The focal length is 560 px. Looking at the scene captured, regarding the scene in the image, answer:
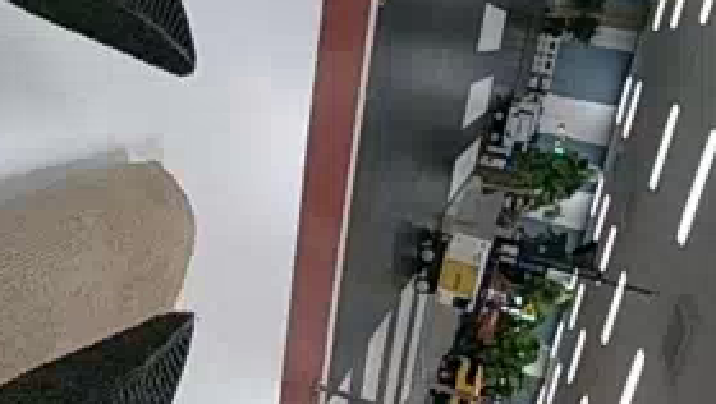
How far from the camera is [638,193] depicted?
29.935ft

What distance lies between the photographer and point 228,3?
39.2cm

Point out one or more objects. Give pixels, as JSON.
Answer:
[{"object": "towel", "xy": [72, 259]}]

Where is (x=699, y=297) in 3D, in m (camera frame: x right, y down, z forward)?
(3.205, 0.903, 4.938)

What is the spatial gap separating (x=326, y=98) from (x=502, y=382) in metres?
8.989

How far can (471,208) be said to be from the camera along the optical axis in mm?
8260

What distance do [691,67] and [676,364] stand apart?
4.447 m

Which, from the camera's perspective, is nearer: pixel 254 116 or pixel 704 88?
pixel 254 116

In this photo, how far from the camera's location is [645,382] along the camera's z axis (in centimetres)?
606.4

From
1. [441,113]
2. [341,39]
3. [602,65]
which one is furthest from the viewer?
[602,65]

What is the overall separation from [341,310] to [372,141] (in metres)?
1.169

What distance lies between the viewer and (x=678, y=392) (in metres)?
4.920

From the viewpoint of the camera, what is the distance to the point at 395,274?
5.142m

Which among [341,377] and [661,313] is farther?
[661,313]

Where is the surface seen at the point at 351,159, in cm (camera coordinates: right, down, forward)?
(-3.0, -25.1, 329.2)

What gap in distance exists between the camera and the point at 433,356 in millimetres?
8563

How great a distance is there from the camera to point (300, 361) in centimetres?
329.6

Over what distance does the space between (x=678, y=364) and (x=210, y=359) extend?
579.5cm
